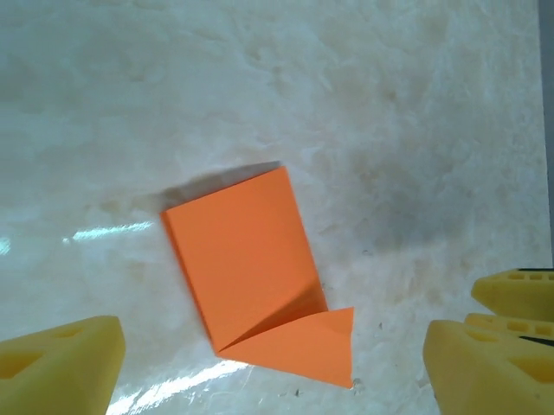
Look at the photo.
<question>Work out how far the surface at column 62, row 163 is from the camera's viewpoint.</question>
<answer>The distance from the camera to the surface at column 62, row 163 comes out to 6.9 inches.</answer>
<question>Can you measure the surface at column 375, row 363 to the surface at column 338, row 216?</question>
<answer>A string stretched from the surface at column 375, row 363 to the surface at column 338, row 216 would measure 5.5 inches.</answer>
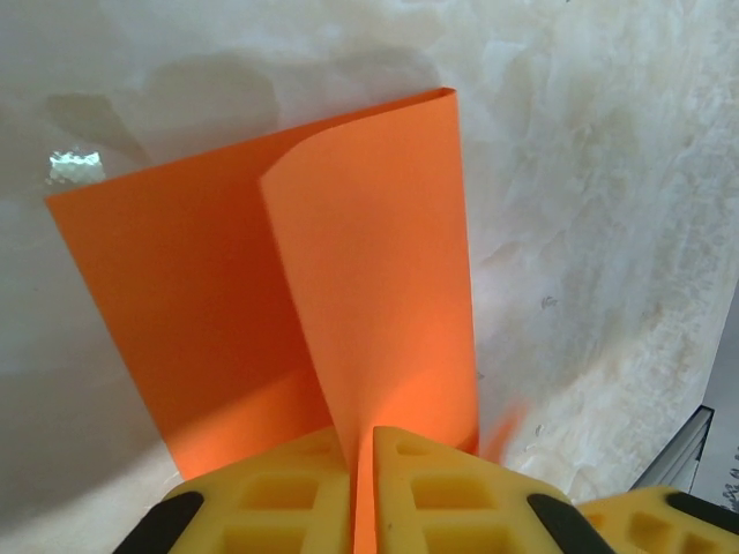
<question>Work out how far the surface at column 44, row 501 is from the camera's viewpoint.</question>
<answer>The distance from the camera to the surface at column 44, row 501 comes out to 3.2 inches.</answer>
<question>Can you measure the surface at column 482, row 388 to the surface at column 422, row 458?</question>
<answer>A string stretched from the surface at column 482, row 388 to the surface at column 422, row 458 would measure 4.3 inches.</answer>
